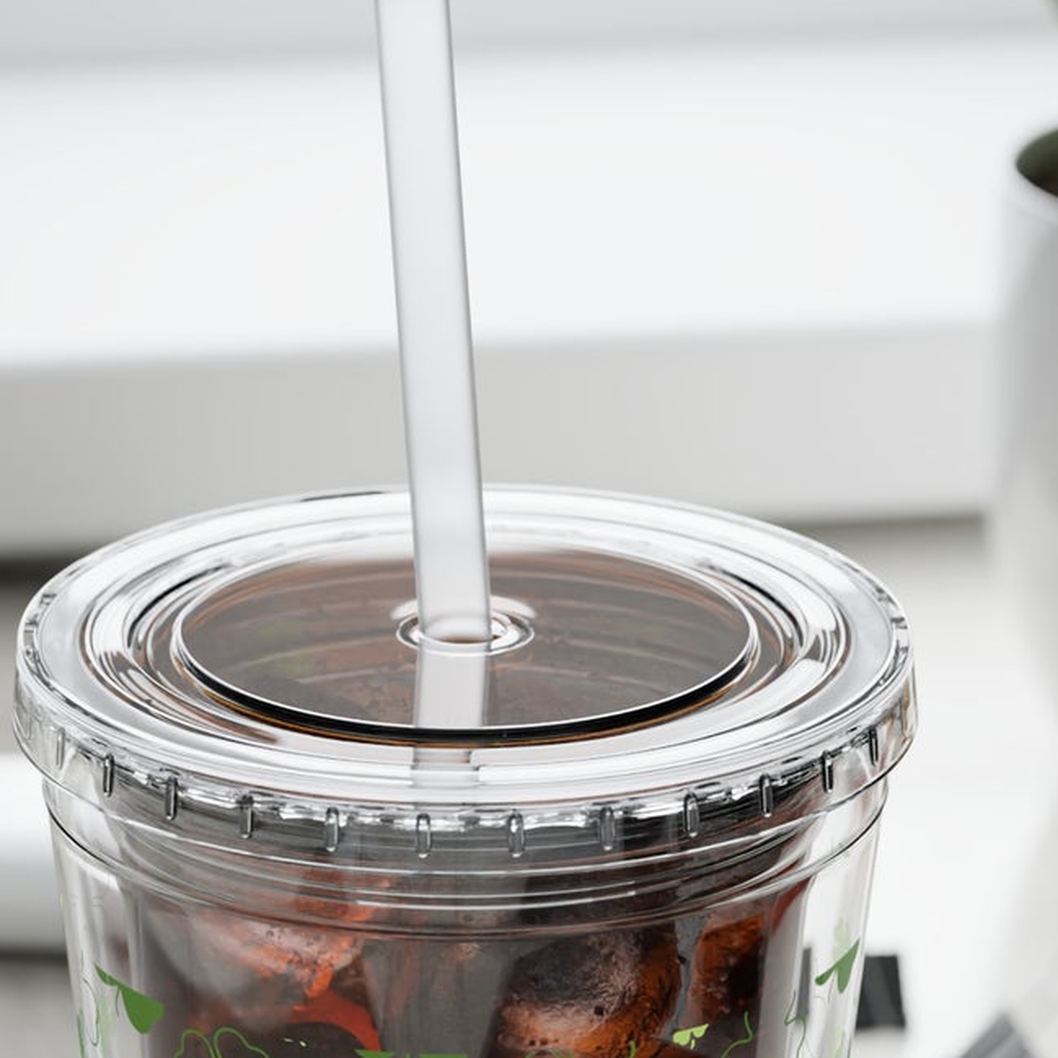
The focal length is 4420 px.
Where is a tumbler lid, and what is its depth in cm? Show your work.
Pixel: (574, 680)
Opposite edges: (23, 680), (907, 674)
Size in the image = √((907 - 23)² + (680 - 674)²) = 884 px
Real size ≈ 9.2 cm
Distance = focal length × real size / size in the image = 4420 × 9.2 / 884 = 46.0 cm
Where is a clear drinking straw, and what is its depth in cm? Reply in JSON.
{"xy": [436, 356], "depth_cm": 47.3}
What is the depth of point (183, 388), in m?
0.922
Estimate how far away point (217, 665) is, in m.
0.465
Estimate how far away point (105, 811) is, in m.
0.452
